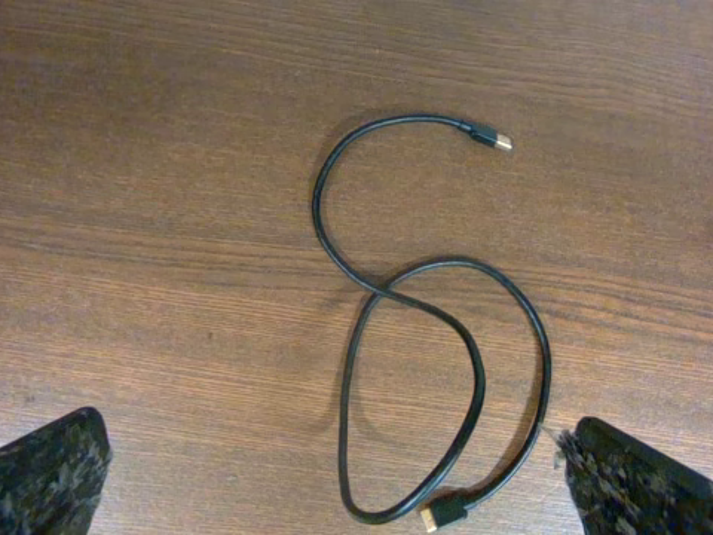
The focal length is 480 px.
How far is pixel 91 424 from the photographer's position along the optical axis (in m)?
0.09

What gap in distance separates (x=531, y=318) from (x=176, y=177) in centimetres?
26.5

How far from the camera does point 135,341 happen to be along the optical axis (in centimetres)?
31.6

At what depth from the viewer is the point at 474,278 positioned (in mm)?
335

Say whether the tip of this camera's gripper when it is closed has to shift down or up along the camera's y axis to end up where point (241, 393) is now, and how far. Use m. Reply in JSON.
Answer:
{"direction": "down", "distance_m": 0.048}

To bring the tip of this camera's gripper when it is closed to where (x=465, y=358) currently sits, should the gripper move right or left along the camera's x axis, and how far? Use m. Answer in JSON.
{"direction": "right", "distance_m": 0.076}

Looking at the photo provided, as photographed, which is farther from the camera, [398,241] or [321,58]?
[321,58]

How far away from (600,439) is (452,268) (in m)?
0.25

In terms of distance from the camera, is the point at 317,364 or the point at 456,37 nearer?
the point at 317,364

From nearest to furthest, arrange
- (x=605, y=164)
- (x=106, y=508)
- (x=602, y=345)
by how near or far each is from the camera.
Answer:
(x=106, y=508) < (x=602, y=345) < (x=605, y=164)

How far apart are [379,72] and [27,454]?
0.34 meters

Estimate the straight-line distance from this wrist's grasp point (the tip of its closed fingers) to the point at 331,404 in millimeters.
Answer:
227

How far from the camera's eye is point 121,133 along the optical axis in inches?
13.45

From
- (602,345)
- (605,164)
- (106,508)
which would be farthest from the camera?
(605,164)

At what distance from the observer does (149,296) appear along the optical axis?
0.32 metres

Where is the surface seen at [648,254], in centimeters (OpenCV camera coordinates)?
(20.8, -0.9, 34.4)

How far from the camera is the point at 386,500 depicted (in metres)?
0.31

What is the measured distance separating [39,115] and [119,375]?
0.20 metres

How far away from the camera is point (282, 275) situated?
1.078 feet

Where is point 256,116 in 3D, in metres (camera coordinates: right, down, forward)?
(-0.073, -0.110, 0.349)

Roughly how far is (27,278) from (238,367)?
156 mm

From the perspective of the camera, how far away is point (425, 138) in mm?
353

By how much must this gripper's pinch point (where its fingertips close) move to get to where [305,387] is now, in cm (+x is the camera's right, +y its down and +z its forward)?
(-3.1, 4.4, 22.1)

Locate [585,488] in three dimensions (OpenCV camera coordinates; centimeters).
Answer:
(4.3, 4.2, 9.1)

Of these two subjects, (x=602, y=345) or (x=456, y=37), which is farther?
(x=456, y=37)

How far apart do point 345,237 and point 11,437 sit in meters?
0.25

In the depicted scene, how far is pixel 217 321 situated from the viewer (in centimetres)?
32.1
